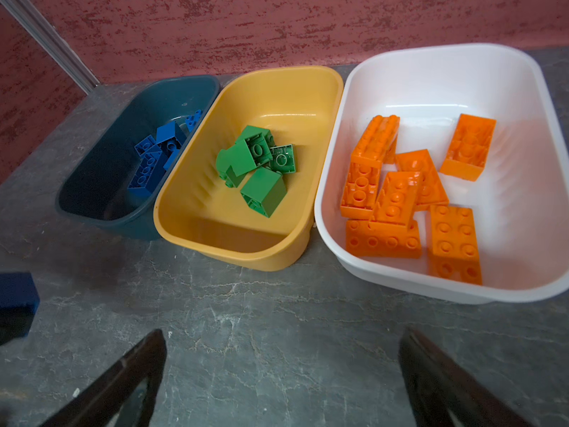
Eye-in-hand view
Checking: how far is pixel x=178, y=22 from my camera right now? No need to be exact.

About 45 centimeters from the camera.

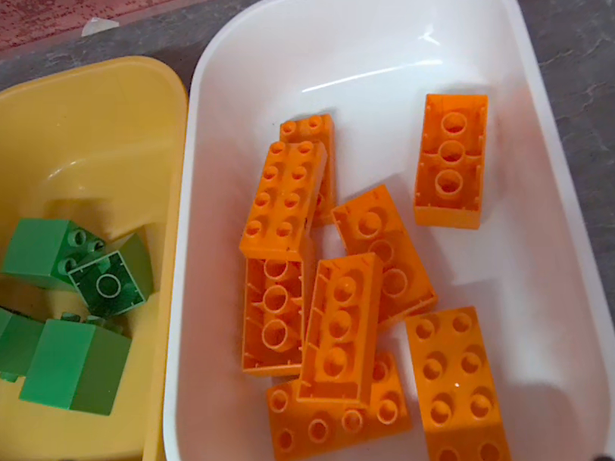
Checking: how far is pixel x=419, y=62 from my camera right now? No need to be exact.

About 29 centimeters from the camera.

